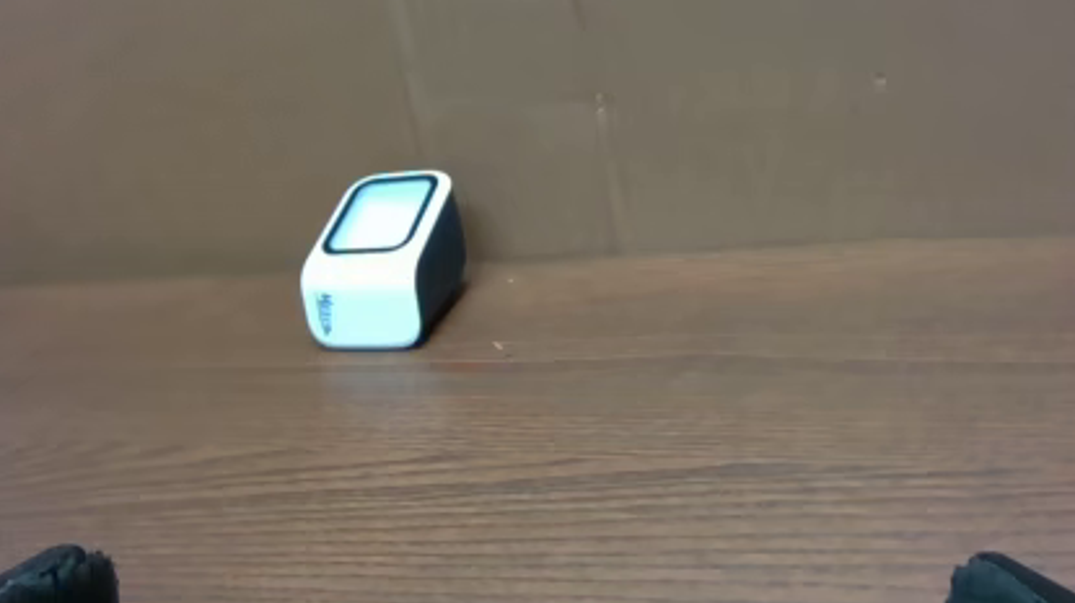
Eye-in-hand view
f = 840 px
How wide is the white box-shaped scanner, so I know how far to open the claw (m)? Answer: About 0.114 m
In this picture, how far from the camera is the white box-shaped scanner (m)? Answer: About 0.557 m
